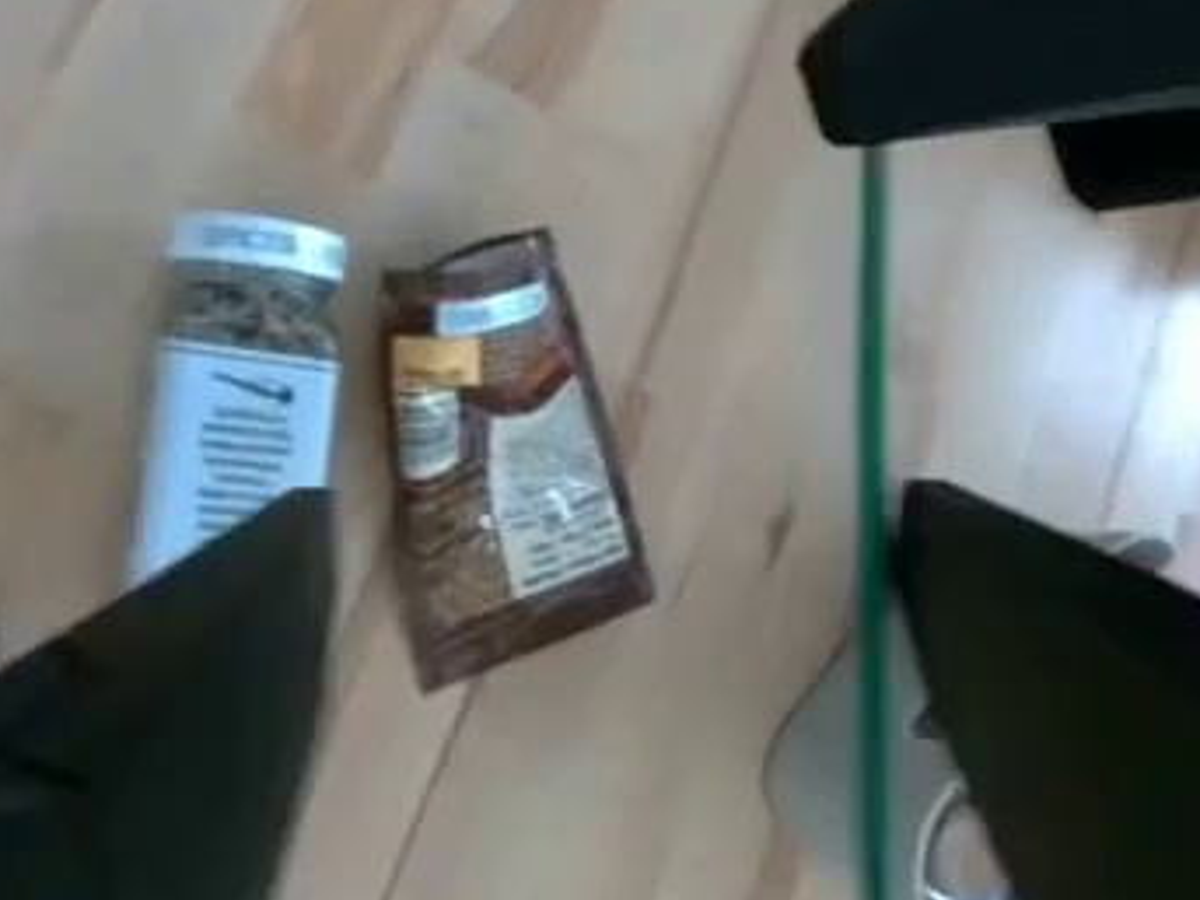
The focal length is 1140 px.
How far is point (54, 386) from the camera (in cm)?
29.3
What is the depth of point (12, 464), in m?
0.289
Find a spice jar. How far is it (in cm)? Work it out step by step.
Position in the image: (232, 397)
Edges: (152, 393), (333, 414)
Size in the image = sqrt((333 - 152)**2 + (414 - 393)**2) = 182 px
True size ~ 4.2 cm
Distance = focal length * true size / size in the image = 1140 * 4.2 / 182 = 26.3 cm
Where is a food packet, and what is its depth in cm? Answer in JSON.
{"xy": [512, 502], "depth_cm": 33.6}
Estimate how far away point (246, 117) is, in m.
0.316
